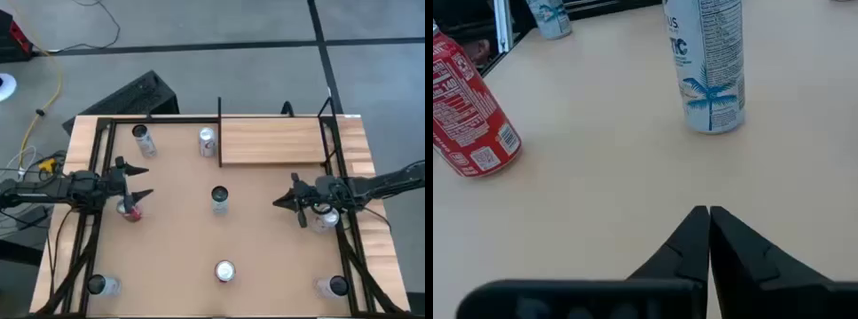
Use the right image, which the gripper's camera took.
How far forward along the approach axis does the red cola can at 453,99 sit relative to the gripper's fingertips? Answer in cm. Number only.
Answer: 14.7
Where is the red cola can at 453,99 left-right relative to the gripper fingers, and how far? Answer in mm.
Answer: left 189
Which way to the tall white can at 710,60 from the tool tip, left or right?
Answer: right
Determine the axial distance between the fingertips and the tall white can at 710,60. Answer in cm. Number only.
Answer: 15.2
